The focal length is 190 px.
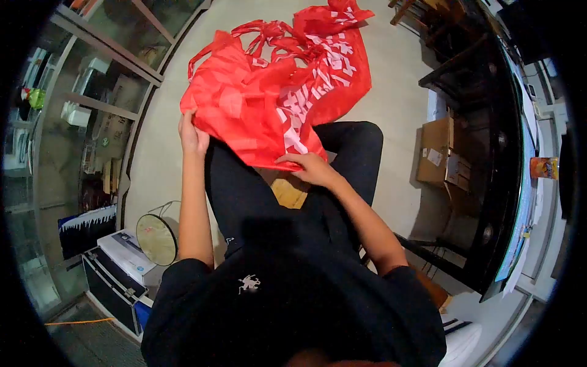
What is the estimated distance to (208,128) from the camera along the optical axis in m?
0.401

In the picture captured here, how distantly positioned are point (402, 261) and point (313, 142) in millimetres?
380

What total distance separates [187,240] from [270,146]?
11.49 inches

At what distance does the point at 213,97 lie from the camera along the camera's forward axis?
0.379 m

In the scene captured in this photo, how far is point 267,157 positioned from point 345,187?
0.211m

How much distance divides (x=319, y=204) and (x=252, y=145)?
0.226 m

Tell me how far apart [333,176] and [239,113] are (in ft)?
0.855

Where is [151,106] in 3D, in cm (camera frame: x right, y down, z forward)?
(-88.8, -45.9, 91.7)

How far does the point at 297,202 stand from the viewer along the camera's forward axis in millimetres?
582

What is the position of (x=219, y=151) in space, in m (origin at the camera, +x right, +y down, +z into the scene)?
(-0.192, -0.070, 0.495)

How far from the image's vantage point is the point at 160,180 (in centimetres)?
86.1

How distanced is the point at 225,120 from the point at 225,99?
0.160ft

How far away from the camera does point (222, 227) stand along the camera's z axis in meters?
0.477

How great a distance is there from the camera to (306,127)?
1.701ft

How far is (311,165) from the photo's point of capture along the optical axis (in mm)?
457

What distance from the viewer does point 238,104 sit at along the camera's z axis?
1.264ft

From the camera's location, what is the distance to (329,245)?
441mm

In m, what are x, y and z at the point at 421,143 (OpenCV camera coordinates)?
(0.886, -0.224, 1.005)
